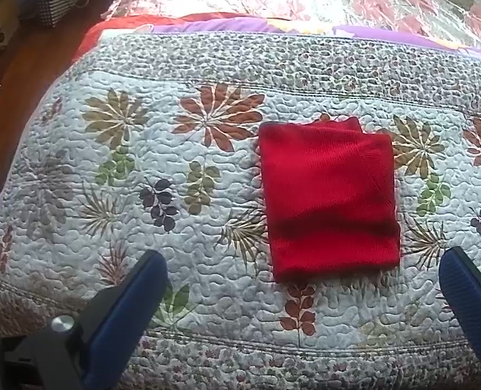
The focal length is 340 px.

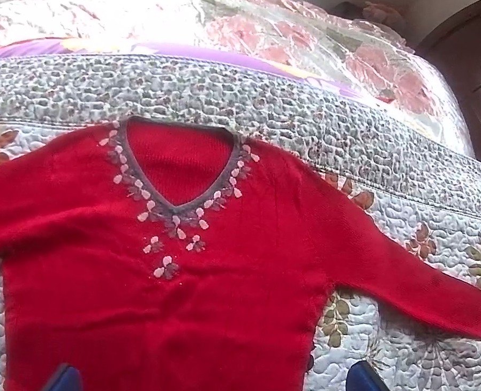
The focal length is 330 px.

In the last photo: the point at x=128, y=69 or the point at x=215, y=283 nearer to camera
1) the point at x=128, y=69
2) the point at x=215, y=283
2
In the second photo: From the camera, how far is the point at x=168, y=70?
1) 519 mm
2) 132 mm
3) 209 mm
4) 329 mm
1
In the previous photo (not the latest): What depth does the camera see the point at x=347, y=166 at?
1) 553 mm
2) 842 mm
1
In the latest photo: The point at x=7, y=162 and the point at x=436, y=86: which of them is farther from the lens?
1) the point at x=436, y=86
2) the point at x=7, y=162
1
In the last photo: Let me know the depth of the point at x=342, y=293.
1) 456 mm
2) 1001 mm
1
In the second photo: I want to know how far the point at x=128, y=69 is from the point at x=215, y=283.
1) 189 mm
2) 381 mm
2
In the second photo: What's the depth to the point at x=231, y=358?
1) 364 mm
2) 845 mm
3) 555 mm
1
